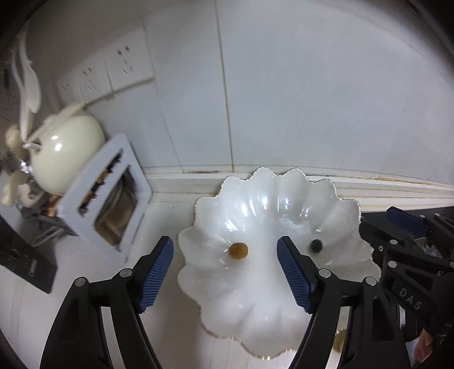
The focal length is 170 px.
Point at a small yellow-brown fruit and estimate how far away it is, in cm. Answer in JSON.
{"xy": [237, 250], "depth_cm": 24.4}
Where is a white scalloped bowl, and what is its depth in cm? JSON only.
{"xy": [245, 299], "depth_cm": 20.6}
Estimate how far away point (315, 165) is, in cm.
29.7
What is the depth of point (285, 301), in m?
0.200
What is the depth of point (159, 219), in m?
0.330
